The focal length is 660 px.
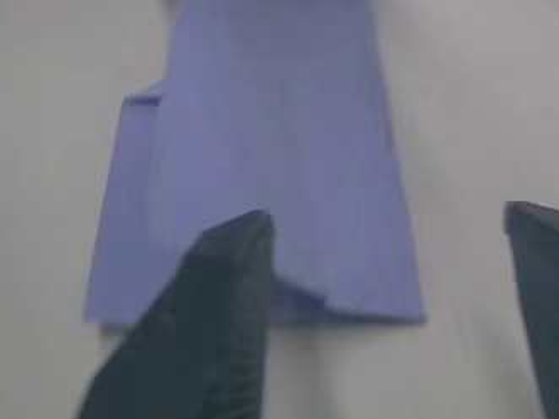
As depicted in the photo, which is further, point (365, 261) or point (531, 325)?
point (365, 261)

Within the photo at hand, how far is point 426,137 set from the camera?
18.9 cm

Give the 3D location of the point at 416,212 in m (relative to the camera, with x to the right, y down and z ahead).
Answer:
(0.036, 0.001, 0.174)

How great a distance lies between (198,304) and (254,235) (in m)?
0.020

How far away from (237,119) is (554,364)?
0.110 metres

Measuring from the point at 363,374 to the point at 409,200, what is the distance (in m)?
0.051

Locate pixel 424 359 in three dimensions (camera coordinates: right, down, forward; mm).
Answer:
(33, 33, 149)

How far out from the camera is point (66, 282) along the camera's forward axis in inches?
6.35

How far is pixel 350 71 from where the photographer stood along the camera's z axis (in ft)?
0.615

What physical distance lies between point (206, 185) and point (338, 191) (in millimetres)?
32

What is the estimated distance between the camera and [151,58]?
204mm

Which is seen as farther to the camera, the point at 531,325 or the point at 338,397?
the point at 338,397

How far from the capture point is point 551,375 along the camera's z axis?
0.081 metres

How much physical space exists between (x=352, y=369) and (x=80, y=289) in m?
0.065

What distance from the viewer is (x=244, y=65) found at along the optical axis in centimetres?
18.3

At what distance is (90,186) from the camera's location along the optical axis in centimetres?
17.6

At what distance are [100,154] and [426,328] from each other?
96mm

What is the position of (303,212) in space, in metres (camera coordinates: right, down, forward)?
(0.006, 0.000, 0.158)

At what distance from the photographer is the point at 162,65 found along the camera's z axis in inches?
7.95

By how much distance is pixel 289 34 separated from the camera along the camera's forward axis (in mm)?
192

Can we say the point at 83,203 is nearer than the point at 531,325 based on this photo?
No
